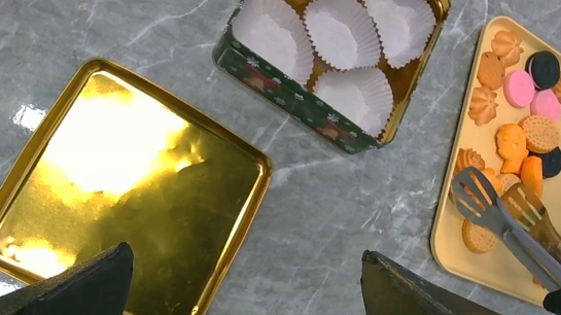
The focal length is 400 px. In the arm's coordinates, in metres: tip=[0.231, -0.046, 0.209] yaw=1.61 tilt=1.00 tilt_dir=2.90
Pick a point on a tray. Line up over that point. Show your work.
Tray: pixel (124, 163)
Where the gripper would land: (162, 244)
Error right in the picture ≈ -0.033 m
Error up in the picture ≈ 0.064 m
Picture right, in the arm's axes = (cos(yaw), sin(yaw)) = (cos(1.61), sin(1.61)) = (-0.039, 0.999)
Picture up, in the arm's axes = (-sin(yaw), cos(yaw)) = (-0.999, -0.039)
Move = error right × picture right + error up × picture up = -0.033 × (-0.039, 0.999) + 0.064 × (-0.999, -0.039) = (-0.063, -0.035) m
Goal = tip + move = (0.231, -0.046) + (-0.063, -0.035) = (0.168, -0.081) m
Length of the move = √((-0.063)² + (-0.035)²) = 0.072 m
Lined up before the move (within 0.02 m)? 0.072 ≥ 0.02, so no
